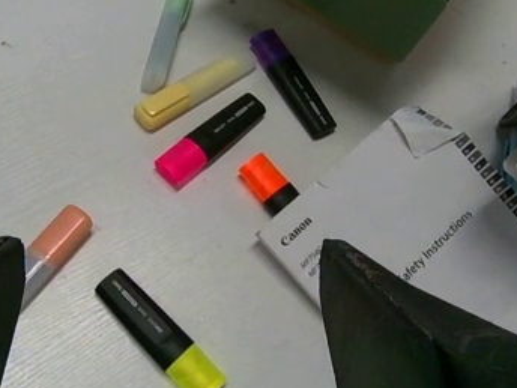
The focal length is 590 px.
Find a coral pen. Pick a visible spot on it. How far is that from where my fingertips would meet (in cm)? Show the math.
Where the fingertips would meet: pixel (168, 252), depth ≈ 14.9 cm
Coral pen: pixel (54, 242), depth ≈ 40.0 cm
Forward = object depth - fingertip depth = 40.0 - 14.9 = 25.1 cm
Right of the fingertips ≈ -8.6 cm
Down from the fingertips ≈ 2.2 cm
Straight-line distance = √(forward² + right² + down²) = √(25.1² + (-8.6)² + 2.2²) = 26.6 cm
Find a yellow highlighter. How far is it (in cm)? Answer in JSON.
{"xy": [160, 339], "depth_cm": 38.4}
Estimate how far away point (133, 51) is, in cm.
49.9
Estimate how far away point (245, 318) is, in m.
0.415
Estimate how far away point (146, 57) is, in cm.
49.9
